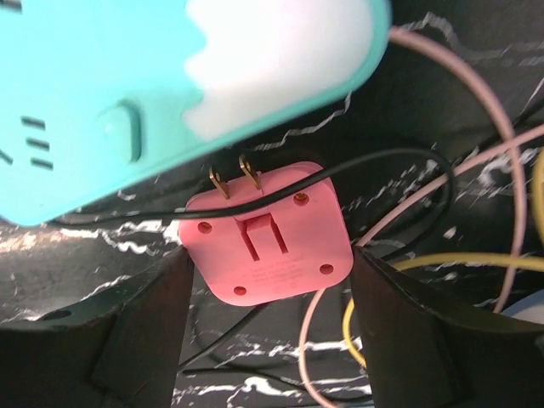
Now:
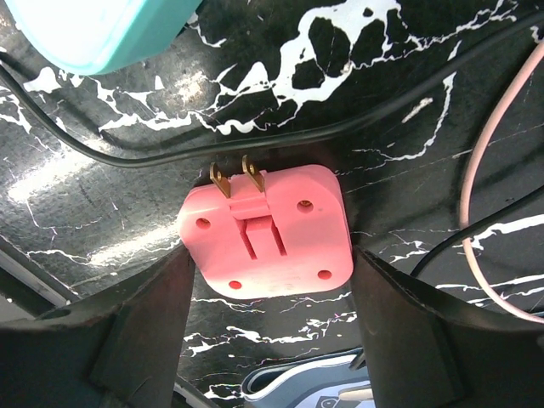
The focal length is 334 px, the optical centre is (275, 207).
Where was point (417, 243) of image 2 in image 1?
[256, 346]
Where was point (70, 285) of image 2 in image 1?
out of view
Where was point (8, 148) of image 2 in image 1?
out of view
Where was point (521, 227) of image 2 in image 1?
[325, 347]
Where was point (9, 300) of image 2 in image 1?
out of view
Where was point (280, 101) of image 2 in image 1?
[167, 240]
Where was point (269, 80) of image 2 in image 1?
[162, 226]
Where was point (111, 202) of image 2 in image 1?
[10, 273]
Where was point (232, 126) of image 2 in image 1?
[129, 246]
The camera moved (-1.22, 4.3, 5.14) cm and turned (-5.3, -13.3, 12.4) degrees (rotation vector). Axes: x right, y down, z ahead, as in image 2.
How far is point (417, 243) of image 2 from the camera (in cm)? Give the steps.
In image 1: (256, 346)
Lens distortion: small
Corrected for the turn = (256, 346) rotated by (5.3, 13.3, -12.4) degrees = (360, 306)
Disparity in y = 306 - 243 = 63 px
Pixels from centre = 306 - 207 = 99 px
Depth = (focal length · move down - pixels from centre · move ahead) / disparity = (334 · 4.3 - 99 · 5.14) / 63 = (1436.2 - 508.86) / 63 = 927.34 / 63 = 14.7 cm
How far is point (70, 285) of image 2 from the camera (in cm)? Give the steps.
In image 1: out of view, so can't triangulate
Depth ≈ 18.7 cm
